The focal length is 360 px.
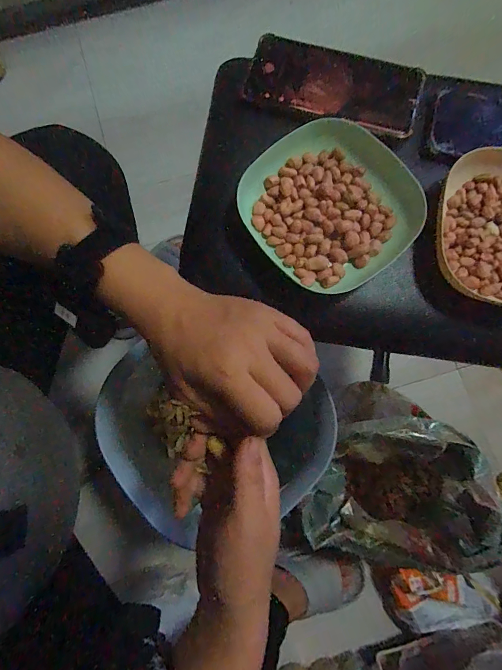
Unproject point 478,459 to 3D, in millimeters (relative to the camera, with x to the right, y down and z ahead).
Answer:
(255, 138, 431)

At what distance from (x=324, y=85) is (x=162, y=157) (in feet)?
2.40

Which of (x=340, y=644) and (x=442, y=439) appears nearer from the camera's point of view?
(x=442, y=439)

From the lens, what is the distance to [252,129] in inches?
12.87

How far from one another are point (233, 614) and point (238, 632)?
0.036ft

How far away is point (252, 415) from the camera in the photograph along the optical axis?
0.735 ft

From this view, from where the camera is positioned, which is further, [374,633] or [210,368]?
[374,633]

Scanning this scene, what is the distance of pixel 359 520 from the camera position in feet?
1.71

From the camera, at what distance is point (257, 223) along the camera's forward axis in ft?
1.03

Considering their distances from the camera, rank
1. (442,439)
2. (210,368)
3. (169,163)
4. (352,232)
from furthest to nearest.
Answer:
(169,163)
(442,439)
(352,232)
(210,368)

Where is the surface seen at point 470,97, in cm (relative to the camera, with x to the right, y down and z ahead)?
(21.1, -23.0, 35.1)

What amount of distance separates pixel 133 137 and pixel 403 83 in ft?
2.55

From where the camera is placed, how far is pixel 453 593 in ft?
2.08

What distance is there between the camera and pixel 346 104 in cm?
32.9

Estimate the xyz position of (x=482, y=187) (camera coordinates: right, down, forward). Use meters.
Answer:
(0.204, -0.133, 0.328)

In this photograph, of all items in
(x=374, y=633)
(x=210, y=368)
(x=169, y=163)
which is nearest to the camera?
(x=210, y=368)

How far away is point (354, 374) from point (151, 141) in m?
0.77

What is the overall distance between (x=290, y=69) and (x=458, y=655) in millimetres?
848

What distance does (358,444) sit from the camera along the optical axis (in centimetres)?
47.8

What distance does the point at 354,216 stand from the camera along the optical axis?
12.50 inches

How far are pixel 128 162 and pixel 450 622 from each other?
1214 millimetres

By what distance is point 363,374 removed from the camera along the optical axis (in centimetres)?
71.6

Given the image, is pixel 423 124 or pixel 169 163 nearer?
pixel 423 124
